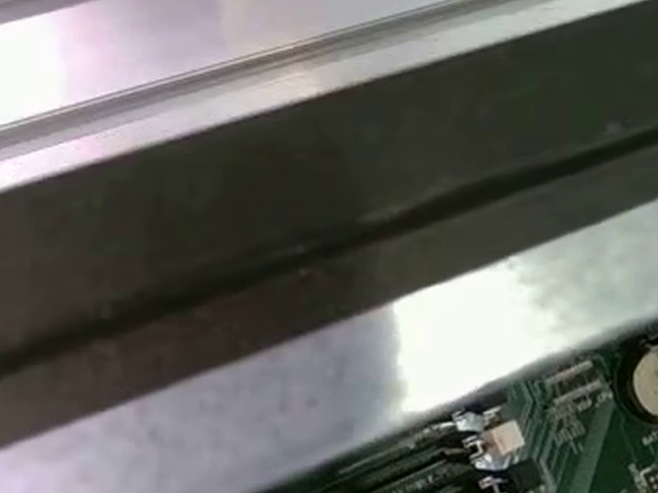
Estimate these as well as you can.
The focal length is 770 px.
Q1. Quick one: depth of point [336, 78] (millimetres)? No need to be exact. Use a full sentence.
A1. The depth at point [336, 78] is 234mm.

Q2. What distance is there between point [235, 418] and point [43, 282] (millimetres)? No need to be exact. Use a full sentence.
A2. The real-world distance between point [235, 418] and point [43, 282] is approximately 12mm.

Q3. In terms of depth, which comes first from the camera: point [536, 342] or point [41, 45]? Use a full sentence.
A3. Of the two, point [536, 342] and point [41, 45], the one nearest the camera is point [536, 342].

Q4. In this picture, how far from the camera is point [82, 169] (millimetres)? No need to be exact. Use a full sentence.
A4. From the lens, point [82, 169] is about 38mm away.

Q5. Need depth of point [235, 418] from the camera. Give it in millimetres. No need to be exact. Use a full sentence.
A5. From the viewpoint of this photo, point [235, 418] is 38mm away.

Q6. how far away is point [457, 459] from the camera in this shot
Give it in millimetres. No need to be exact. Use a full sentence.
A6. From the viewpoint of this photo, point [457, 459] is 189mm away.

